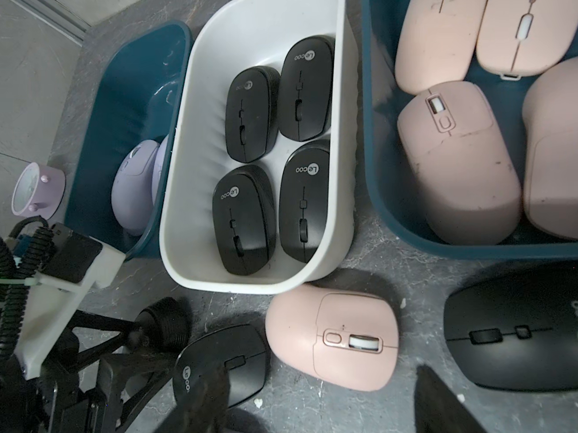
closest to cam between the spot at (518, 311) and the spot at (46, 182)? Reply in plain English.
Should be the spot at (518, 311).

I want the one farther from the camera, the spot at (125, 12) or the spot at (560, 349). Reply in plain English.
The farther one is the spot at (125, 12).

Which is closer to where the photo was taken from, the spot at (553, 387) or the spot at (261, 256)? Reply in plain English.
the spot at (553, 387)

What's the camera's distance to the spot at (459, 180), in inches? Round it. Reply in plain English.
About 7 in.

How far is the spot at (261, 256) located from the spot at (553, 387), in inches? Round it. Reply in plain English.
I get 8 in.

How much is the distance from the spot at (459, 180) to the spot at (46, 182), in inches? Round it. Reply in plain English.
My estimate is 23 in.

